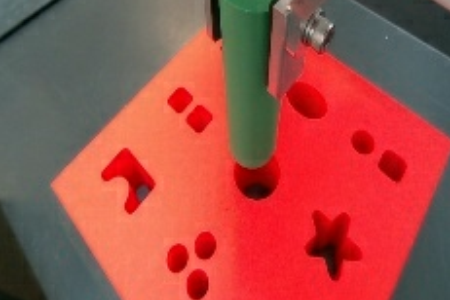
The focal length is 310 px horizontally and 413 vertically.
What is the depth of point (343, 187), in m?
0.226
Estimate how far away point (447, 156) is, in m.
0.233
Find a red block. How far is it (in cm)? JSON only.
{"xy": [187, 283], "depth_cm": 20.3}
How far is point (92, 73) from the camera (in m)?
0.363
